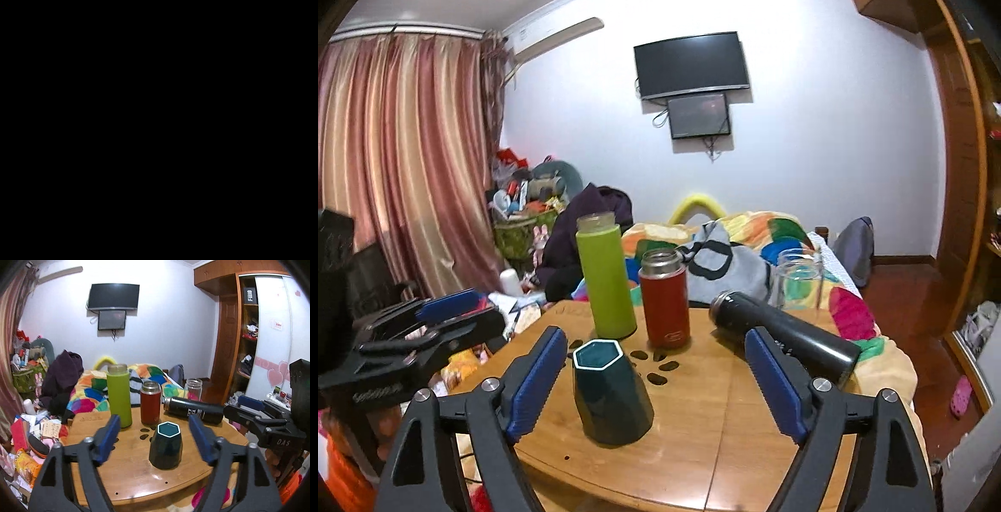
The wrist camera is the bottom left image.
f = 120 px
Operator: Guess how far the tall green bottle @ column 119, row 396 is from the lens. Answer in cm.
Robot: 30
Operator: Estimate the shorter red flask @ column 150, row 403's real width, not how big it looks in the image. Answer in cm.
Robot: 6
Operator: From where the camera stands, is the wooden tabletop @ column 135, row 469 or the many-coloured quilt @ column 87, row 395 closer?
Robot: wooden tabletop
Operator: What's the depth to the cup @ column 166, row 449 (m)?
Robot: 0.19
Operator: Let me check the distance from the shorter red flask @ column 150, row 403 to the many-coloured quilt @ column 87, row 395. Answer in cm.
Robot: 52
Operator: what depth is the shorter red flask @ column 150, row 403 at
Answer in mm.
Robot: 328
